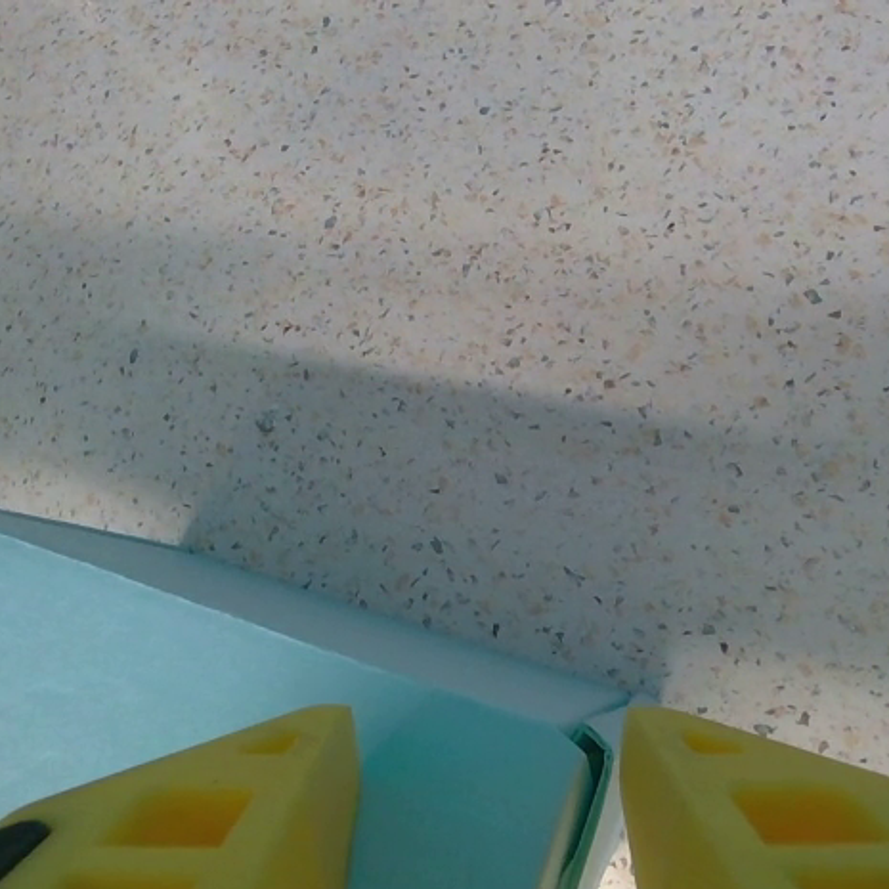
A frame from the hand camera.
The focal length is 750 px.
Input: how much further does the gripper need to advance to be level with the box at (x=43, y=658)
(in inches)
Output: 1.0 in in the pointing direction.
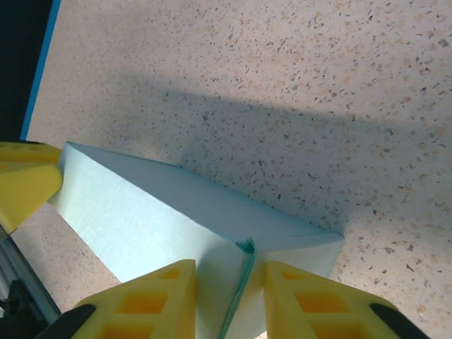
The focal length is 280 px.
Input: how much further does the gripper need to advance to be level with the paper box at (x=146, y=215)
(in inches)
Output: 1.0 in in the pointing direction.
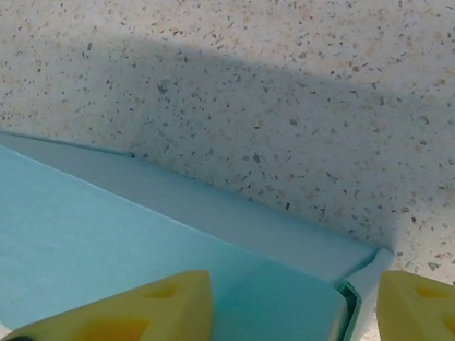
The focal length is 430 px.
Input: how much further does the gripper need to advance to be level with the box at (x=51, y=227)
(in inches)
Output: 1.0 in in the pointing direction.
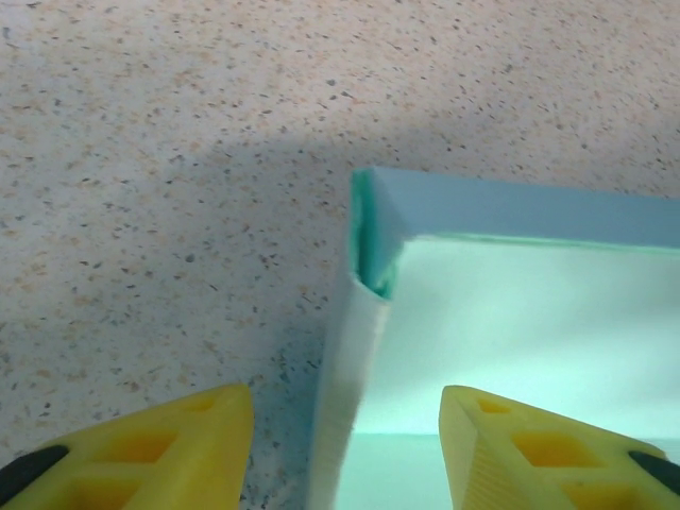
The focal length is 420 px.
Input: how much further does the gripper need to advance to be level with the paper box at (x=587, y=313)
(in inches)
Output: 1.1 in in the pointing direction.
